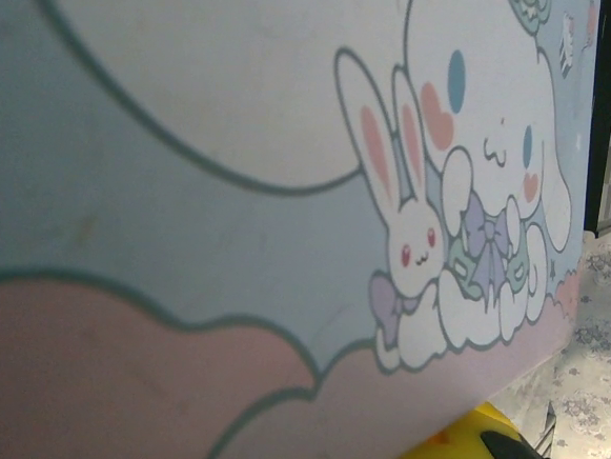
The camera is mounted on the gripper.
Input: Which of these is closer to the viewer: the point at (536, 399) or the point at (571, 351)? Return JSON.
Output: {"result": "point at (536, 399)"}
Input: Find which of the point at (602, 275) and the point at (597, 132) lies farther from the camera. Return JSON.
Output: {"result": "point at (602, 275)"}
Input: How far is the point at (609, 61) from me, looking through this camera? [millimetres] Return JSON.
Output: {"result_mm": 413}
Input: How far off is the point at (597, 132) from the point at (607, 41)? [millimetres] Return JSON.
Output: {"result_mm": 90}
Input: distance from camera to the point at (607, 41)? [millimetres] Return JSON.
Output: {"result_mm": 412}
Input: Along the viewing direction, how far away is the point at (607, 131)? [millimetres] Return JSON.
Output: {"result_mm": 418}
